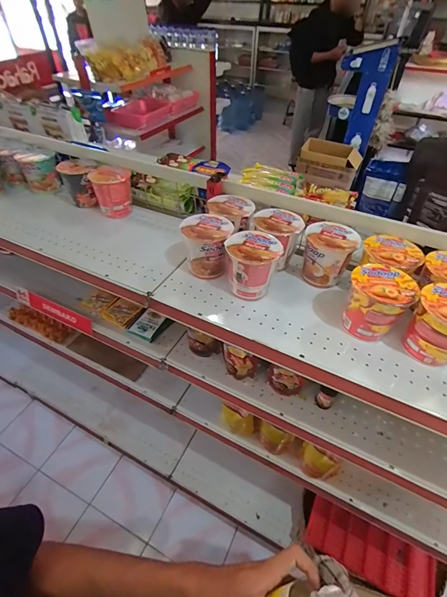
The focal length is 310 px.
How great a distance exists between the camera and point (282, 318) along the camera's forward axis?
61.8cm

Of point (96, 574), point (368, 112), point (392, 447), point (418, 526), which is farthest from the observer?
point (368, 112)

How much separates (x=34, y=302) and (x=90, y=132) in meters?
1.73

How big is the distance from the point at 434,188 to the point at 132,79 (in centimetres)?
234.7

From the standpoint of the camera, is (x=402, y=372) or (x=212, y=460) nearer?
(x=402, y=372)

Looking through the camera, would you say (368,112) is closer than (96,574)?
No

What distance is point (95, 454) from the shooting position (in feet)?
4.63

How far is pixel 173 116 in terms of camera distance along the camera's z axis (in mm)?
2512

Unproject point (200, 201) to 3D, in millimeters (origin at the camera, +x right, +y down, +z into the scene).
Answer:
(-63, -271, 870)

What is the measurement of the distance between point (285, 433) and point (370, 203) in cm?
65.3

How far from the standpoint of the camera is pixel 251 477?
1194 mm

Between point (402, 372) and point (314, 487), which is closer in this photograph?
point (402, 372)

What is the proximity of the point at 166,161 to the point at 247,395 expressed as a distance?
0.78 metres

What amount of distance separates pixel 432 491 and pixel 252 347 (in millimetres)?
462

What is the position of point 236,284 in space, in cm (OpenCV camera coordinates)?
(2.5, -2.8, 62.7)

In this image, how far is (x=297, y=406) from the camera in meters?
0.74

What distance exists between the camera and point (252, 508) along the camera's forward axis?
1163mm

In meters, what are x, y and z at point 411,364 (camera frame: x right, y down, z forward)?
(0.333, 0.116, 0.551)

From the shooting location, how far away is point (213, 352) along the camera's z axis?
82.8 cm

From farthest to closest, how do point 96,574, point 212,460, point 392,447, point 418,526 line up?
point 212,460
point 418,526
point 392,447
point 96,574

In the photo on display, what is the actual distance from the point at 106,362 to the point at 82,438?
564mm

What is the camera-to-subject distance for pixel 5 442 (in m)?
1.44

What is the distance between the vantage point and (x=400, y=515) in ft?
2.70
